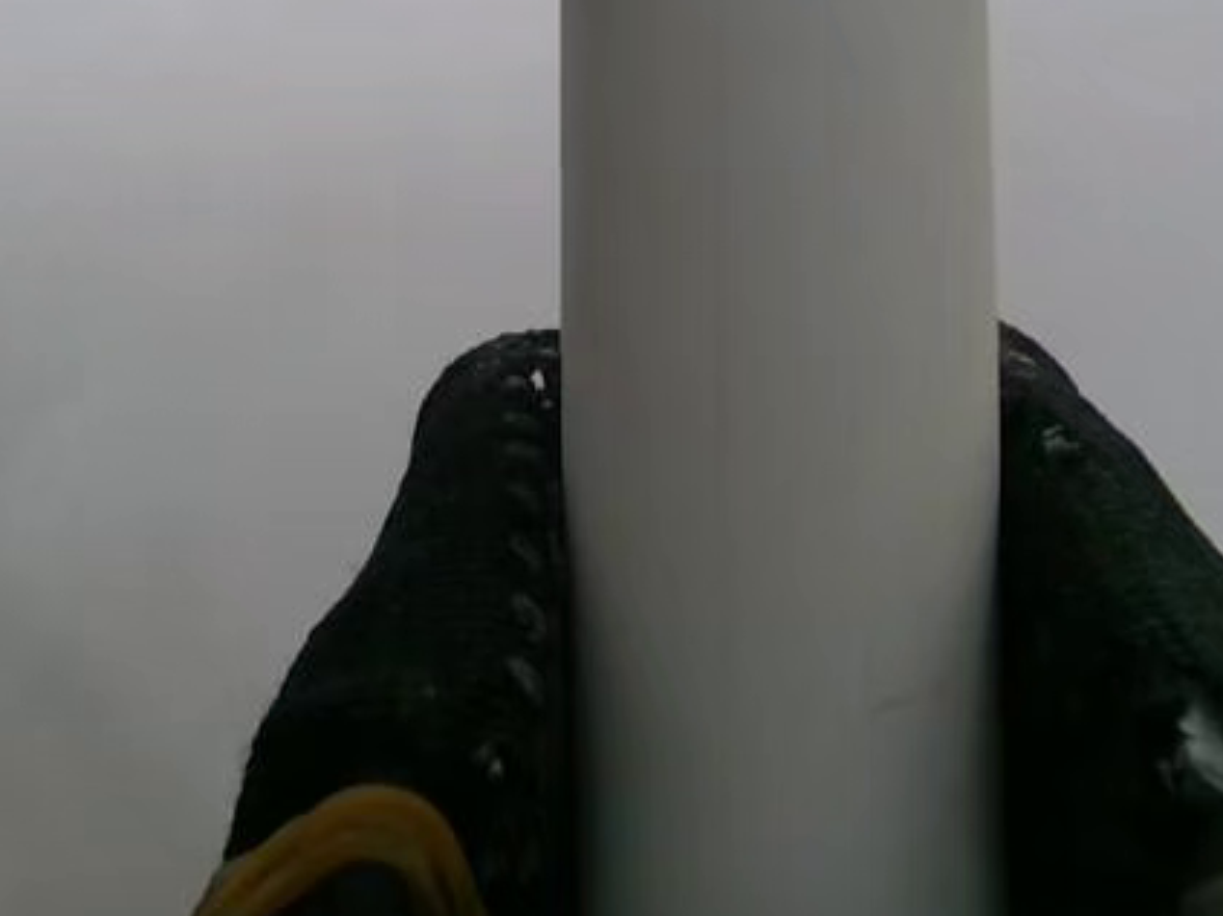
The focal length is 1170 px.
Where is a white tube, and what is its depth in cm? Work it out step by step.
Location: (776, 183)
Edges: (564, 309), (992, 302)
Span in the image = √((992 - 564)² + (309 - 302)²) = 428 px
True span ≈ 2.6 cm
Distance from the camera = focal length × true span / span in the image = 1170 × 2.6 / 428 = 7.1 cm
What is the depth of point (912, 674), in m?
0.07
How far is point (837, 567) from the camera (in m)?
0.07
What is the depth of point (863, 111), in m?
0.07
